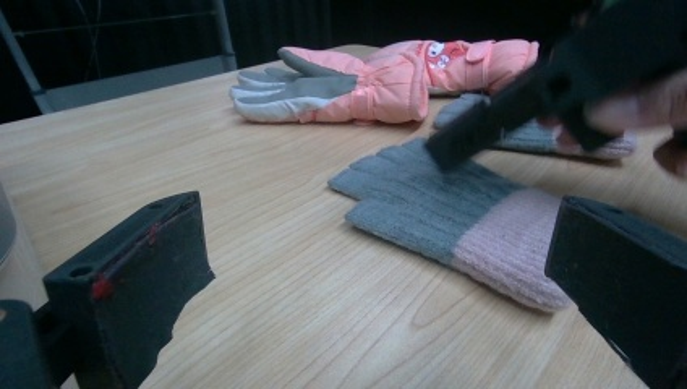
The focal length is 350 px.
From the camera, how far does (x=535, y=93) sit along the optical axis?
0.154 meters

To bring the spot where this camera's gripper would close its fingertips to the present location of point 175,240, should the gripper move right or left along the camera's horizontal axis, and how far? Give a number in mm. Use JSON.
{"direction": "left", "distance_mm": 48}

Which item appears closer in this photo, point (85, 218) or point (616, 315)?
point (616, 315)

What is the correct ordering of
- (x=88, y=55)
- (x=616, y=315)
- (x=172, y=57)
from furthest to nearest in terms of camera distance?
(x=172, y=57), (x=88, y=55), (x=616, y=315)

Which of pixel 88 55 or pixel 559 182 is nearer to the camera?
pixel 559 182

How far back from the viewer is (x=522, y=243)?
0.165 meters

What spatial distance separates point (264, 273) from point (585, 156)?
259 mm

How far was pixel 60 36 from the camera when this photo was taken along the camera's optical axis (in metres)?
1.409

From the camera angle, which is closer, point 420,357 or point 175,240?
point 175,240

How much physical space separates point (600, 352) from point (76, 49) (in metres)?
1.913

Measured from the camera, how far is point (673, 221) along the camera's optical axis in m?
0.204

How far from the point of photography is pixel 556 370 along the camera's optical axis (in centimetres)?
13.2

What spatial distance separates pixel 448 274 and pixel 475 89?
0.868 feet

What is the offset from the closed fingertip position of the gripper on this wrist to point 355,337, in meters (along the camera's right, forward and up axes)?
(-0.005, 0.035, -0.054)

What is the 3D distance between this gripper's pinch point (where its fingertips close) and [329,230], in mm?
98

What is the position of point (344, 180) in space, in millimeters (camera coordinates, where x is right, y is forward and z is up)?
(2, 239, 9)

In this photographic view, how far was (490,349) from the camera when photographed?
0.461 ft

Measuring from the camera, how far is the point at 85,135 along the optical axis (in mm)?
346

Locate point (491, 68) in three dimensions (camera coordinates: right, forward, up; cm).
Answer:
(15.2, 35.4, 12.7)

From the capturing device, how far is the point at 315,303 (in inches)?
6.42

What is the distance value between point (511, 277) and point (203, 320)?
5.46 inches

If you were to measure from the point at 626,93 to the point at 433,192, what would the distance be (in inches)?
4.04

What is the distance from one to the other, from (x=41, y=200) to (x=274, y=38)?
2096mm

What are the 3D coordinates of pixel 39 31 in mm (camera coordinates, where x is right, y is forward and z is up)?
(-1132, 1307, 609)

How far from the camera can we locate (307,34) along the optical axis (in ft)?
6.990

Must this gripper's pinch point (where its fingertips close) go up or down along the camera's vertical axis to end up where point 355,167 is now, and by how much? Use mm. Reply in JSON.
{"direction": "up", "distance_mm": 25}

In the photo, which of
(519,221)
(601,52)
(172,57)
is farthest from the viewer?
(172,57)
